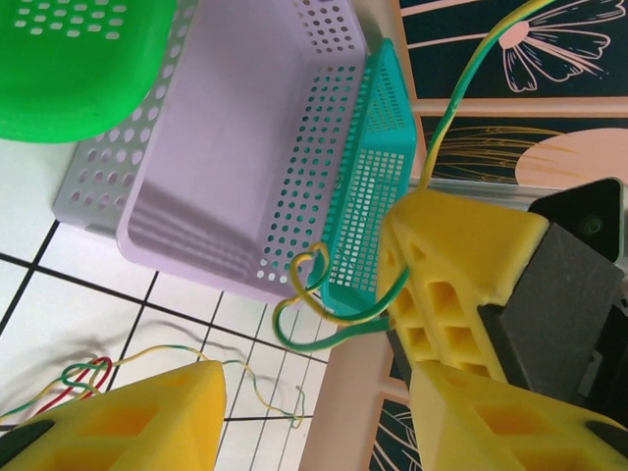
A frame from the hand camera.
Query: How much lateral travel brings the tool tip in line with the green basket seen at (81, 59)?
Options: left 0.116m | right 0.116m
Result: left 0.116m
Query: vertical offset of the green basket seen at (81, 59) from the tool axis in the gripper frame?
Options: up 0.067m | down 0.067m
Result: up 0.067m
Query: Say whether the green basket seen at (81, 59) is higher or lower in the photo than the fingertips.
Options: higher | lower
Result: higher
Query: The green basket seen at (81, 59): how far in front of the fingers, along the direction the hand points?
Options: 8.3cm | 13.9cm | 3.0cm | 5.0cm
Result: 13.9cm
